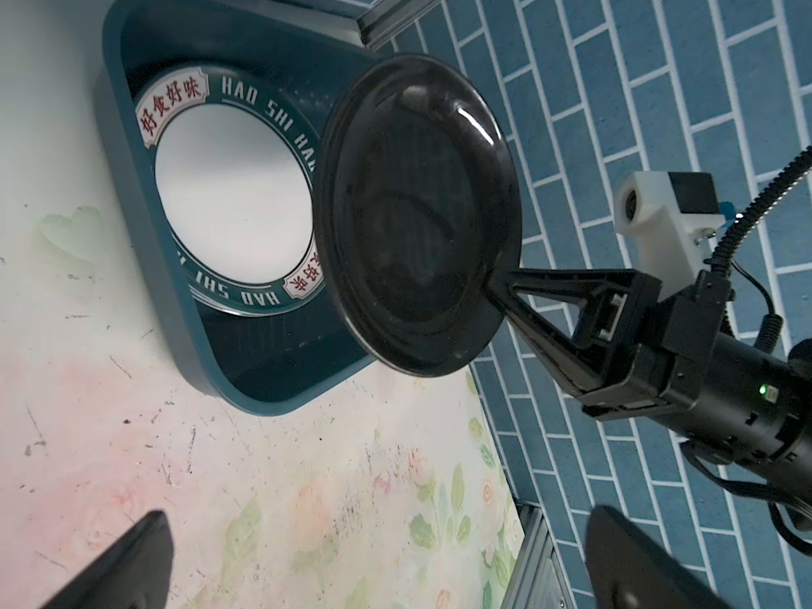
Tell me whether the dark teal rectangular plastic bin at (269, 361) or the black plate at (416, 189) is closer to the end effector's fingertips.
The black plate.
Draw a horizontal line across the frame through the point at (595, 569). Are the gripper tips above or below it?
Above.
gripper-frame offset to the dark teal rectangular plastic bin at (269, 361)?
3.4 inches left / 4.7 inches down / 8.1 inches forward.
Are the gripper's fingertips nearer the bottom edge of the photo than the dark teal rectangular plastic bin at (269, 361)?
Yes.
